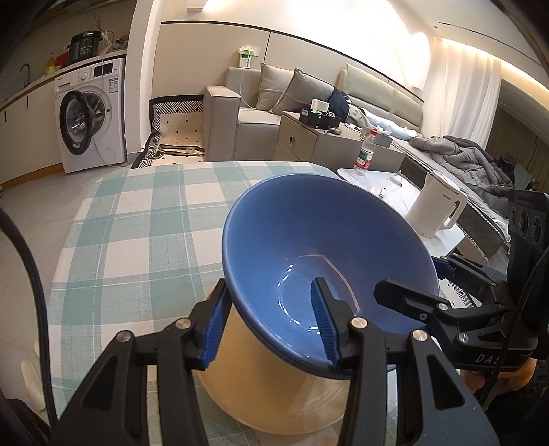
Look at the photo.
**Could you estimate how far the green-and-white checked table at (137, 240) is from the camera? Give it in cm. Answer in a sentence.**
The camera sees the green-and-white checked table at (137, 240) at a depth of 27.5 centimeters.

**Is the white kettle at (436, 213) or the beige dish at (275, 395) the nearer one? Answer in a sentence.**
From the camera's viewpoint, the closer of the white kettle at (436, 213) and the beige dish at (275, 395) is the beige dish.

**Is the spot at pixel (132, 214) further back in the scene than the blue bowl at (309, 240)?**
yes

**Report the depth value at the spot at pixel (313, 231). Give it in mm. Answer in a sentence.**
Measured from the camera, the spot at pixel (313, 231) is 193 millimeters away.

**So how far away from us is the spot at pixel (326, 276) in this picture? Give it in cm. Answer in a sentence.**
Seen from the camera, the spot at pixel (326, 276) lies at a depth of 18.4 centimeters.

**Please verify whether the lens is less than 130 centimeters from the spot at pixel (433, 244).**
yes

